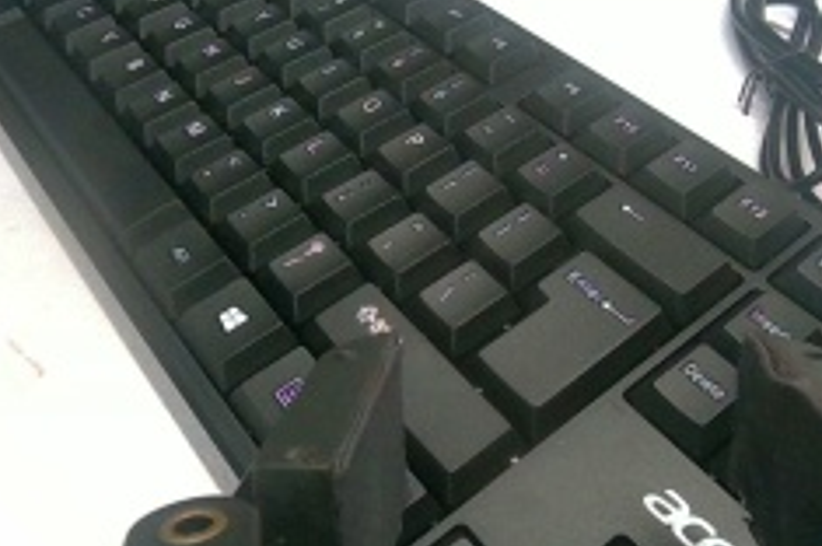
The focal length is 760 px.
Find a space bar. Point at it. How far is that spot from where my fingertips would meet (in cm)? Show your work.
Where the fingertips would meet: at (561, 407), depth ≈ 11.2 cm
Space bar: at (124, 190), depth ≈ 17.8 cm
Ahead = object depth - fingertip depth = 17.8 - 11.2 = 6.6 cm
Right of the fingertips ≈ -9.8 cm
Down from the fingertips ≈ -4.6 cm
Distance = sqrt(ahead^2 + right^2 + down^2) = sqrt(6.6^2 + (-9.8)^2 + (-4.6)^2) = 12.7 cm
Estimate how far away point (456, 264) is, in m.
0.160
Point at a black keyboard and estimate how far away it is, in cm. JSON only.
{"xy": [337, 166], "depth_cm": 17.5}
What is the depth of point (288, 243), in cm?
16.3
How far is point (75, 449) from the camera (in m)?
0.157
